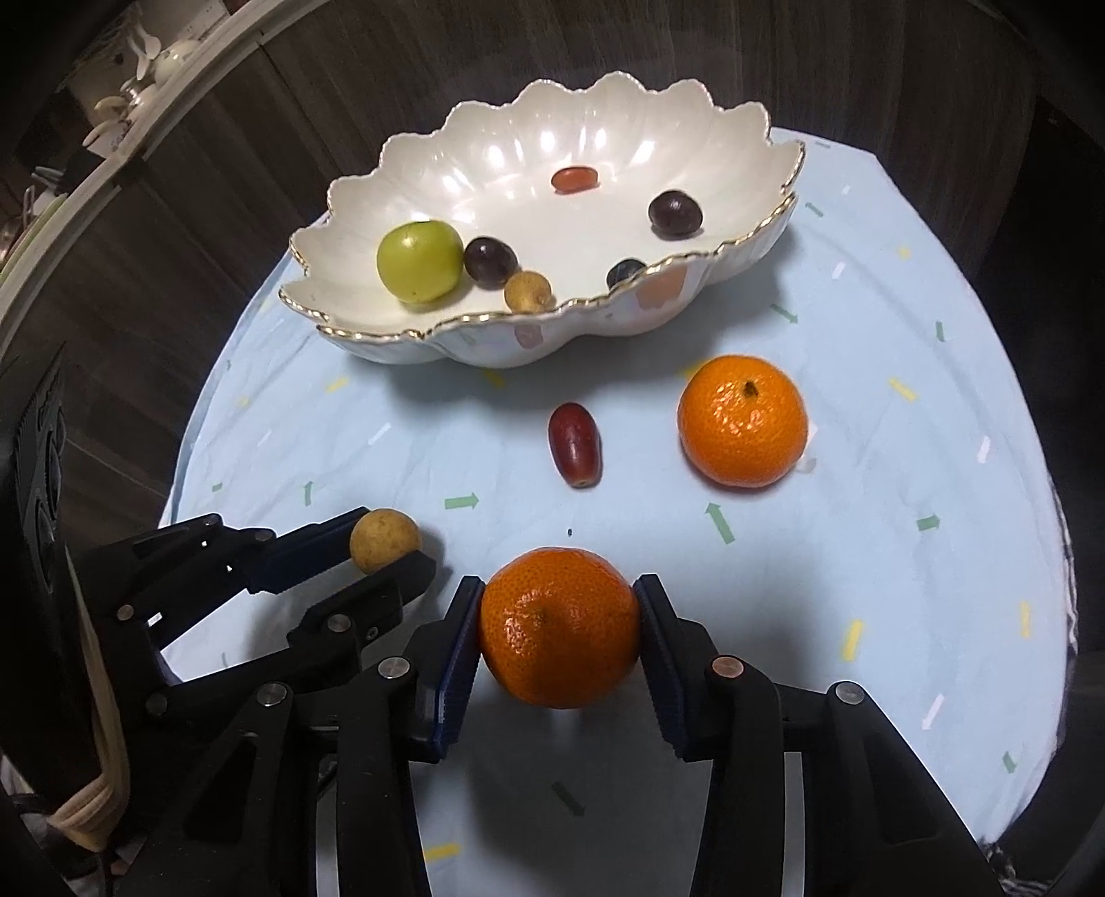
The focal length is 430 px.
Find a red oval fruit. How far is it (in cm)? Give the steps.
Position in the image: (574, 444)
Edge pixels: (565, 403), (585, 487)
Span in pixels = √((585 - 565)² + (487 - 403)²) = 86 px
Physical span ≈ 3.3 cm
Depth = focal length · physical span / span in pixels = 430 · 3.3 / 86 = 16.5 cm
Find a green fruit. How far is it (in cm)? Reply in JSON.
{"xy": [420, 261], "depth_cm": 18.7}
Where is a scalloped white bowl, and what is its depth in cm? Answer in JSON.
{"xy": [621, 313], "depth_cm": 13.2}
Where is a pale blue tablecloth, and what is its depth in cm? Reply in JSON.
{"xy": [864, 553], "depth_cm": 12.3}
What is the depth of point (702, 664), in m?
0.080
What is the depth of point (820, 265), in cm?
17.7
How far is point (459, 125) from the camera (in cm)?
23.9
